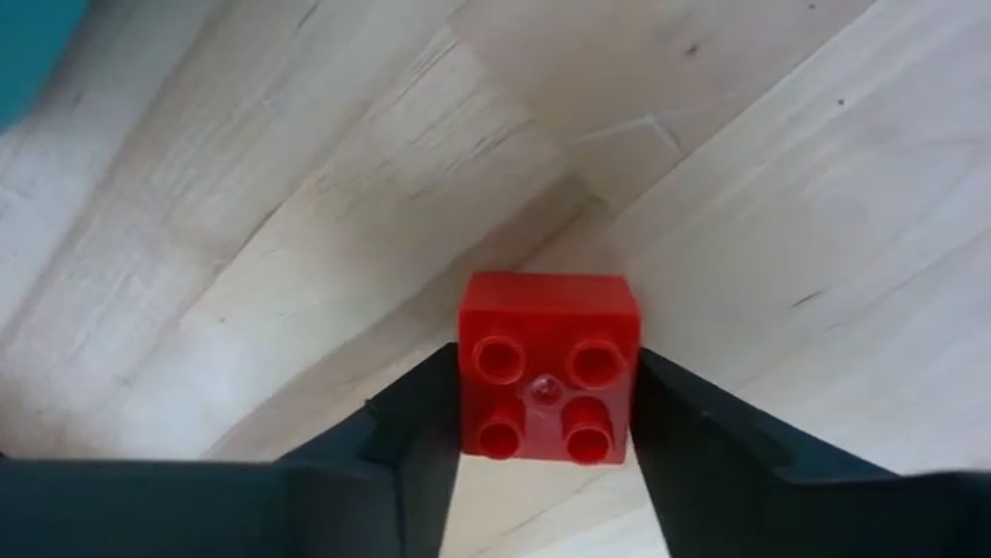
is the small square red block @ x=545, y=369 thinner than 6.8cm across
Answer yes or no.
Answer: yes
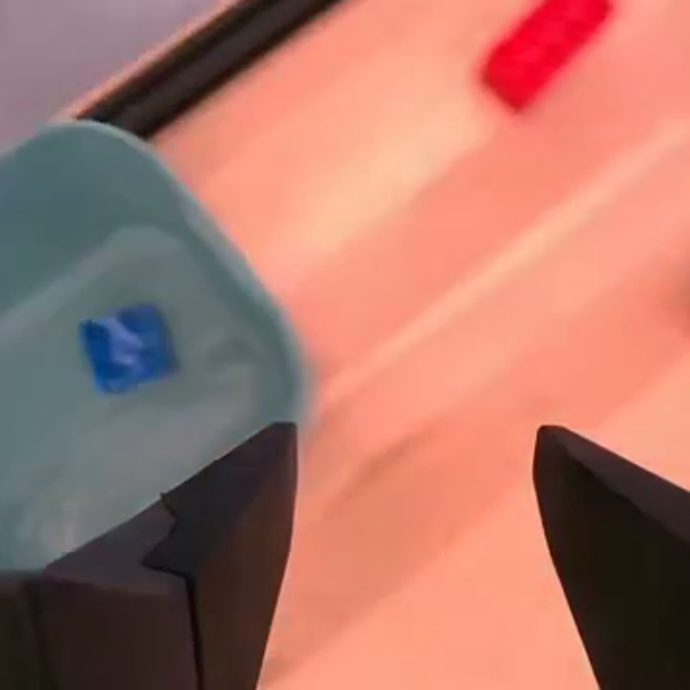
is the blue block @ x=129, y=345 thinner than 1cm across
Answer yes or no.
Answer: no
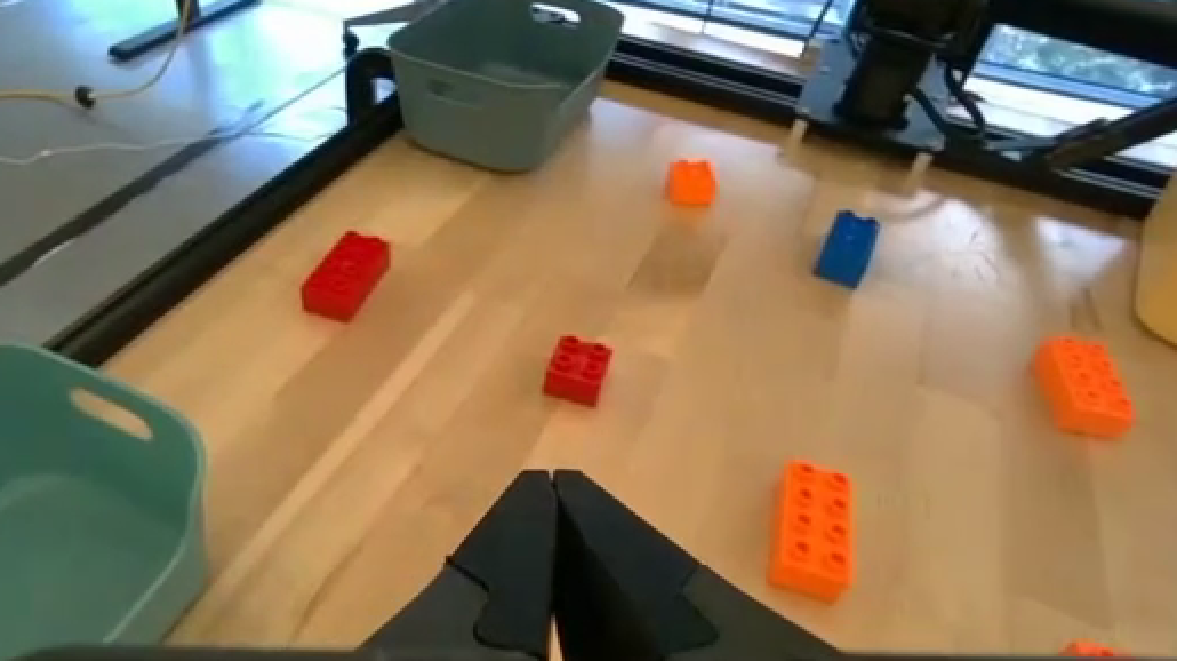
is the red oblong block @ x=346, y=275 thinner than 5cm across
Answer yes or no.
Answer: yes
